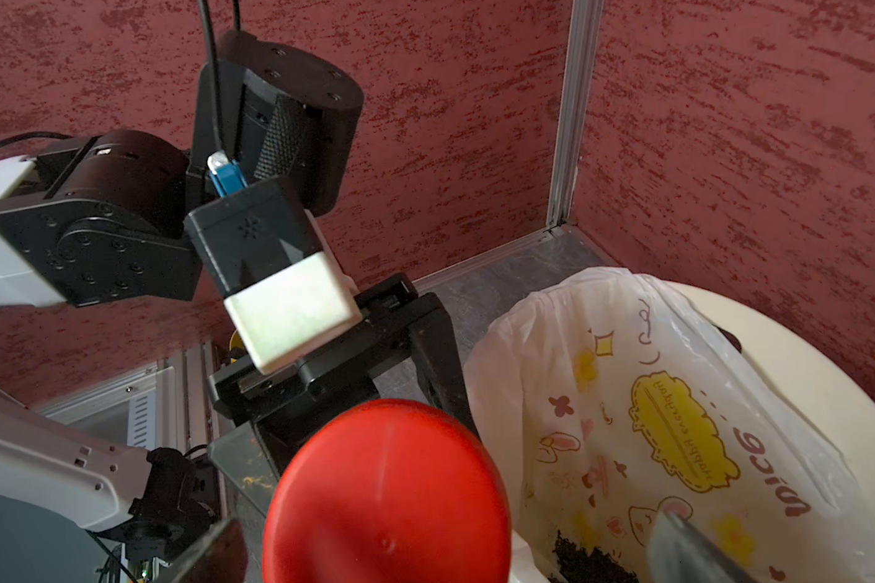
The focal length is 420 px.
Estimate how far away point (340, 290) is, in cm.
11.8
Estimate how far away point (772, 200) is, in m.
0.505
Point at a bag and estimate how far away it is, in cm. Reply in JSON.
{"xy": [630, 422], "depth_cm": 38.0}
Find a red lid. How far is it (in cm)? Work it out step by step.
Location: (386, 526)
Endpoints: (264, 543), (510, 543)
Size in pixels = 510 - 264 = 246 px
True size ~ 6.2 cm
Depth = focal length * true size / size in pixels = 420 * 6.2 / 246 = 10.6 cm
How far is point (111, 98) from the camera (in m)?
0.475
